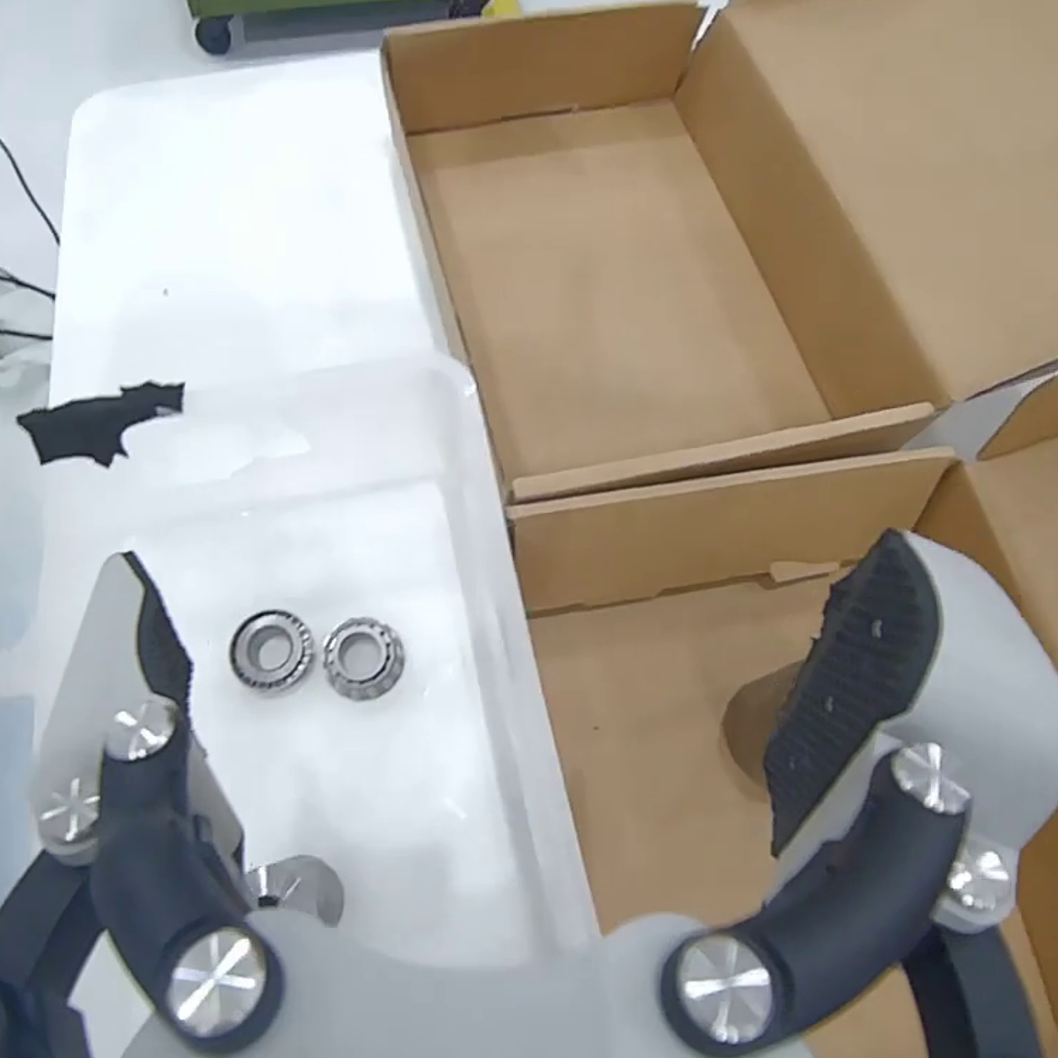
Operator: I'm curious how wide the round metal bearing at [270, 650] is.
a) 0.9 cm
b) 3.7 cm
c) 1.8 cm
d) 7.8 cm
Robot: b) 3.7 cm
